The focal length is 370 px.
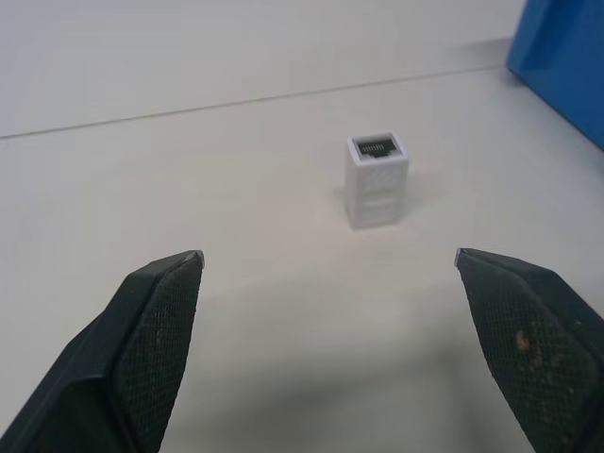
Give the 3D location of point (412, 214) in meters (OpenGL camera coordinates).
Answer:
(0.047, 0.006, -0.158)

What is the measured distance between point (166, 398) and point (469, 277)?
0.250 feet

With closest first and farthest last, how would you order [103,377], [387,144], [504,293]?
1. [103,377]
2. [504,293]
3. [387,144]

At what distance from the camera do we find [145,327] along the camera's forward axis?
0.065 metres

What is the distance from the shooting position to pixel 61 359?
6.0 cm

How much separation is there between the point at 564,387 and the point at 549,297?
15 mm

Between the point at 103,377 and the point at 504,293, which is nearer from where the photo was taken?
the point at 103,377

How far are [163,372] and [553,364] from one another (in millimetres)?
72

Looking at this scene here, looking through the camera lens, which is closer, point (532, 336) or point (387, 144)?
point (532, 336)

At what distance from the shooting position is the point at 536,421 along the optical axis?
68 millimetres

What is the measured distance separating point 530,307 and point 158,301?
0.230 ft

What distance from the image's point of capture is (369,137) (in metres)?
0.140

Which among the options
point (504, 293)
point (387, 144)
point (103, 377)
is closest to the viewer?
point (103, 377)

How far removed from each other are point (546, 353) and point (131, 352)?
0.236ft

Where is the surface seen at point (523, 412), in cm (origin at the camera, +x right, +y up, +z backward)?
(4.3, -3.6, -7.2)

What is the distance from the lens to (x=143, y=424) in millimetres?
65

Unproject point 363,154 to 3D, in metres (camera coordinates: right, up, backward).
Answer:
(0.022, 0.027, -0.134)

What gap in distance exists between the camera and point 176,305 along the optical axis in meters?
0.080

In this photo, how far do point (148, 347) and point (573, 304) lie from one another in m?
0.076

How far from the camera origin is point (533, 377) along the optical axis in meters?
0.069

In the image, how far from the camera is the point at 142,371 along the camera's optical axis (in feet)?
0.211

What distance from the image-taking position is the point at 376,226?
0.508 ft

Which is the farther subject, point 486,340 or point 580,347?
point 486,340
